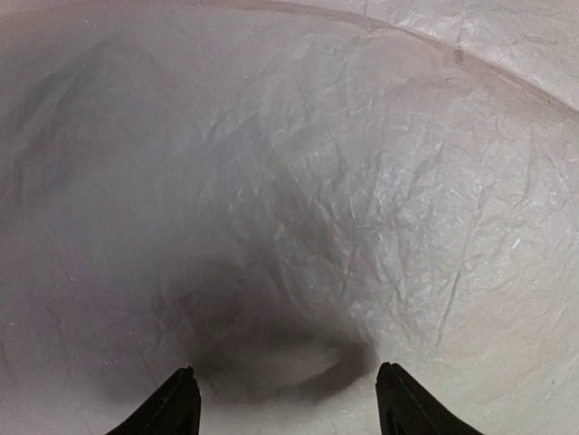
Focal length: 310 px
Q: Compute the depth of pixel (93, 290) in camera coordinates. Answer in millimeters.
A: approx. 100 millimeters
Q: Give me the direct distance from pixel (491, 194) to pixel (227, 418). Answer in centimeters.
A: approx. 13.4 centimeters
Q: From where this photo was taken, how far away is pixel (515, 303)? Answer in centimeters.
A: approx. 10.2 centimeters
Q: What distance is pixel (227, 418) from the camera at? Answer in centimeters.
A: approx. 10.5 centimeters
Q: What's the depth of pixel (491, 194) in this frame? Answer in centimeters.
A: approx. 9.8 centimeters
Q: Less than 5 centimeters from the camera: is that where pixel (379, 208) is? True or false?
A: false
